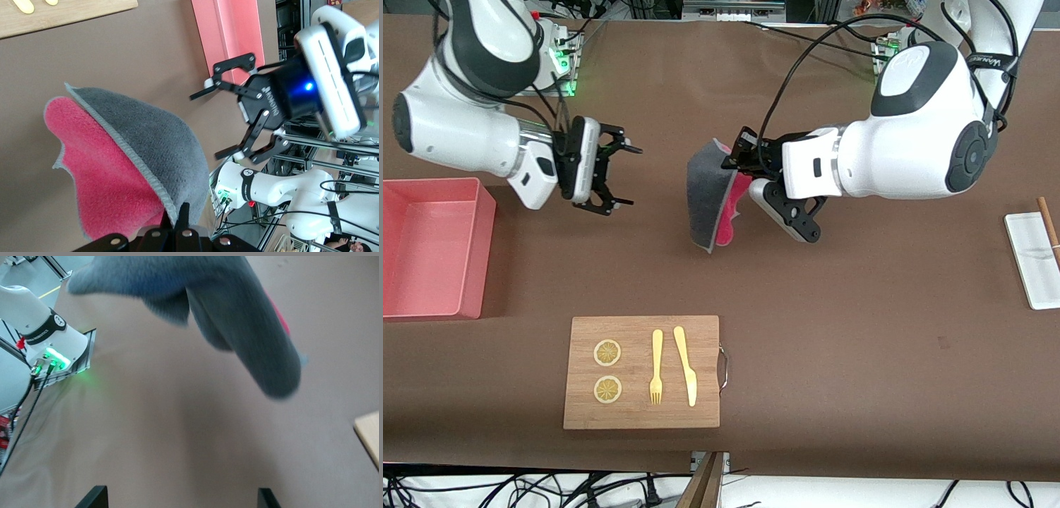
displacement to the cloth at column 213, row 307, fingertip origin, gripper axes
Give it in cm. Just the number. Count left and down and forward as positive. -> [-2.0, -12.9, 5.5]
